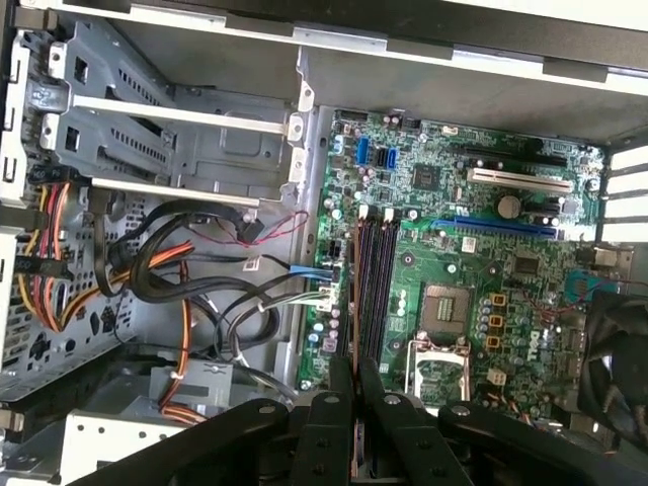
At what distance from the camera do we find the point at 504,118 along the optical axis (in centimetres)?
31.8

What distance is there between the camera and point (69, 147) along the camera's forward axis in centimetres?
20.5

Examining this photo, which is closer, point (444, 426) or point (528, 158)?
point (444, 426)

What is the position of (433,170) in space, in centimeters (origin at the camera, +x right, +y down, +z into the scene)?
(9.3, -6.5, 34.0)

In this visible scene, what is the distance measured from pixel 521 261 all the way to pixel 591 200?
84 millimetres

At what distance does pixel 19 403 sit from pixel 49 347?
0.047 metres

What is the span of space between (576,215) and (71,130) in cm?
38.2

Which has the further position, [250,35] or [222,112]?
[222,112]

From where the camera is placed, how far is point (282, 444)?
101 millimetres

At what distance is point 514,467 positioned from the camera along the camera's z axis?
9.1 cm

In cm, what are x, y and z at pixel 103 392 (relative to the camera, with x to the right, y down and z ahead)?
(-15.5, 10.2, 27.8)

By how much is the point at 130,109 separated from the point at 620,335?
0.332 meters

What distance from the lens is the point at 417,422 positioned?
0.099 m

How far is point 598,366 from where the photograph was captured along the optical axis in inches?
11.21

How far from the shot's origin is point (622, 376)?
0.264 m

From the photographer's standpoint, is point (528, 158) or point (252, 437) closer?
point (252, 437)

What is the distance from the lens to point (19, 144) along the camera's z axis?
182 millimetres
